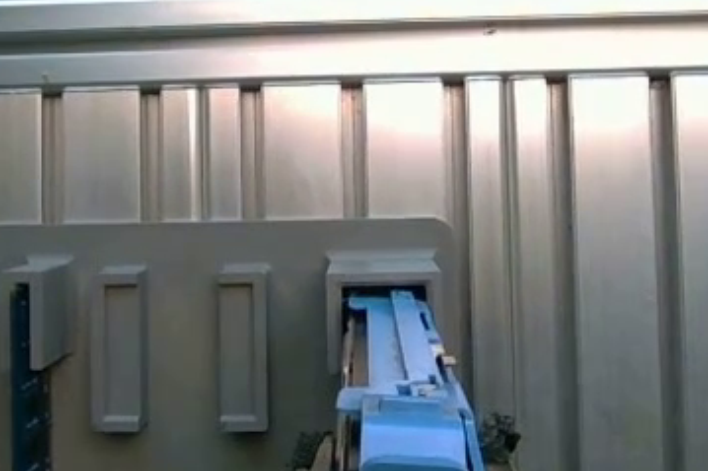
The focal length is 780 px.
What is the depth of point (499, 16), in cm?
30.0
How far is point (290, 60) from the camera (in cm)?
30.2
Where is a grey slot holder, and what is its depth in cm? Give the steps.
Pixel: (243, 282)
Edge pixels: (243, 265), (243, 432)
Size in pixels = 432 - 265 = 167 px
True size ≈ 6.0 cm
Distance = focal length · true size / size in pixels = 780 · 6.0 / 167 = 28.0 cm
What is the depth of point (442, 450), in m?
0.126
